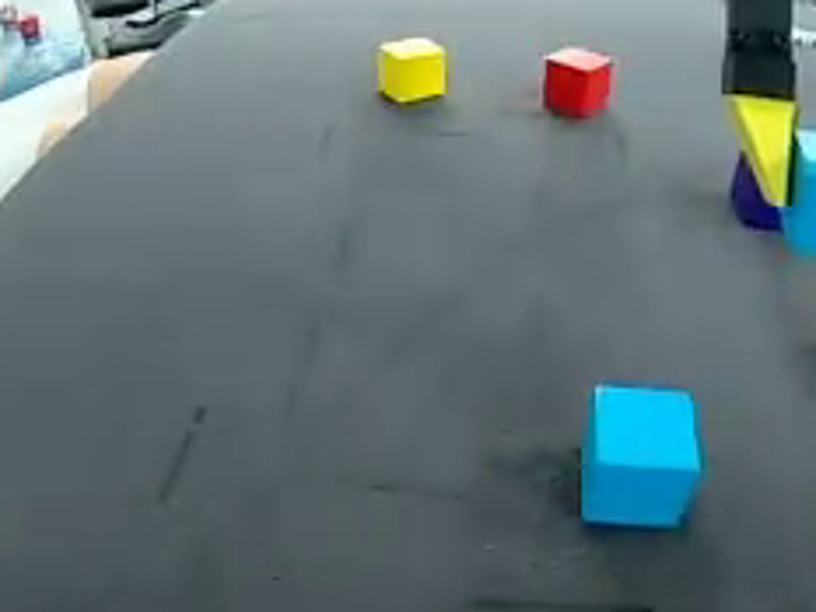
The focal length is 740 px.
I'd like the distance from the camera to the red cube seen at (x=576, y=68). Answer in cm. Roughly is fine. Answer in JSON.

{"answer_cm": 39}

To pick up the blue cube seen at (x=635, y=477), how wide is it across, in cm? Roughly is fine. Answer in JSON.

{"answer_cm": 3}

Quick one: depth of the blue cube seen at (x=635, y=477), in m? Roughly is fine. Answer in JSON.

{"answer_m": 0.21}

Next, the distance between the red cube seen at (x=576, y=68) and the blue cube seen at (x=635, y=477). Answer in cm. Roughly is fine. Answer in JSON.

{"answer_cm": 28}

